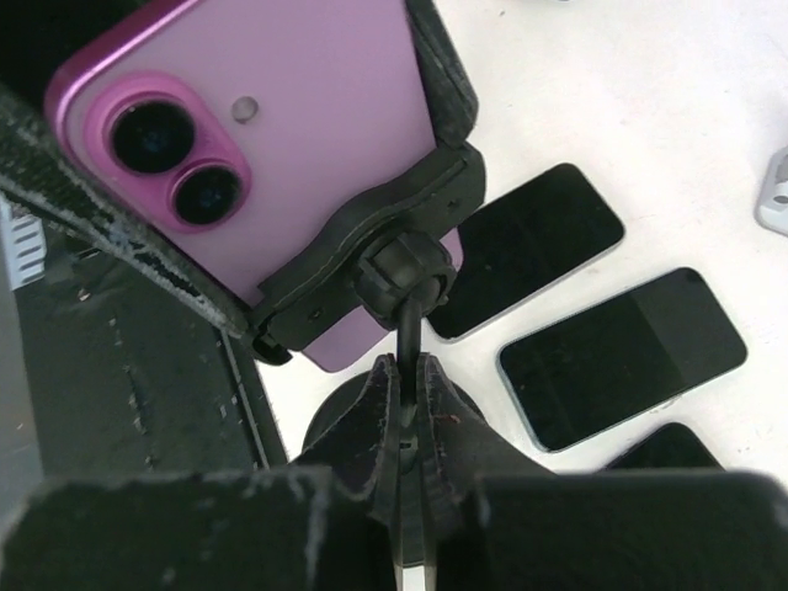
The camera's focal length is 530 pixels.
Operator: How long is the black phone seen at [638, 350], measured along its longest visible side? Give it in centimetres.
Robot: 15 centimetres
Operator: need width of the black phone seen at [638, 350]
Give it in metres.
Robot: 0.07 metres
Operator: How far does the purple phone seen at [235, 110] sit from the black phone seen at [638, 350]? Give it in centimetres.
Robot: 30 centimetres
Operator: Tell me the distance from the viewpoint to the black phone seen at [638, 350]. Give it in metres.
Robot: 0.33 metres
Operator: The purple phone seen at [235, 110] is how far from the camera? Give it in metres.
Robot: 0.10 metres
